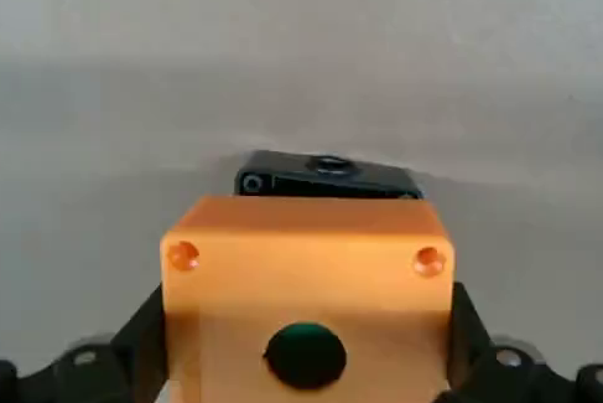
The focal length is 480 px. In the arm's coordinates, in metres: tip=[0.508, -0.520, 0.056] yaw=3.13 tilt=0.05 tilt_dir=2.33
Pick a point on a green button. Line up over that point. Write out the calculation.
Green button: pixel (303, 356)
Going straight down, the gripper lands at: (314, 294)
Offset right in the picture ≈ -0.002 m
Offset up in the picture ≈ -0.005 m
Picture right, in the arm's axes = (cos(yaw), sin(yaw)) = (cos(3.13), sin(3.13)) = (-1.000, 0.012)
Picture up, in the arm's axes = (-sin(yaw), cos(yaw)) = (-0.012, -1.000)
Move = offset right × picture right + offset up × picture up = -0.002 × (-1.000, 0.012) + (-0.005) × (-0.012, -1.000) = (0.002, 0.005) m
New position = tip + move = (0.508, -0.520) + (0.002, 0.005) = (0.510, -0.515) m
Distance to move = √(0.002² + 0.005²) = 0.005 m
Lined up before moving (within 0.02 m)? 0.005 < 0.02, so yes
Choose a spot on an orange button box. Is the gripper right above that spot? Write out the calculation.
Orange button box: pixel (307, 287)
Going straight down, the gripper lands at: (314, 294)
Offset right in the picture ≈ 0.000 m
Offset up in the picture ≈ 0.016 m
Picture right, in the arm's axes = (cos(yaw), sin(yaw)) = (cos(3.13), sin(3.13)) = (-1.000, 0.012)
Picture up, in the arm's axes = (-sin(yaw), cos(yaw)) = (-0.012, -1.000)
Move = offset right × picture right + offset up × picture up = 0.000 × (-1.000, 0.012) + 0.016 × (-0.012, -1.000) = (0.000, -0.016) m
New position = tip + move = (0.508, -0.520) + (0.000, -0.016) = (0.508, -0.536) m
Distance to move = √(0.000² + (-0.016)²) = 0.016 m
Lined up (within 0.02 m)? 0.016 < 0.02, so yes
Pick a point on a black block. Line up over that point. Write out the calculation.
Black block: pixel (327, 175)
Going straight down, the gripper lands at: (314, 294)
Offset right in the picture ≈ 0.005 m
Offset up in the picture ≈ 0.031 m
Picture right, in the arm's axes = (cos(yaw), sin(yaw)) = (cos(3.13), sin(3.13)) = (-1.000, 0.012)
Picture up, in the arm's axes = (-sin(yaw), cos(yaw)) = (-0.012, -1.000)
Move = offset right × picture right + offset up × picture up = 0.005 × (-1.000, 0.012) + 0.031 × (-0.012, -1.000) = (-0.005, -0.031) m
New position = tip + move = (0.508, -0.520) + (-0.005, -0.031) = (0.503, -0.551) m
Distance to move = √((-0.005)² + (-0.031)²) = 0.031 m
Lined up before moving (within 0.02 m)? 0.031 ≥ 0.02, so no
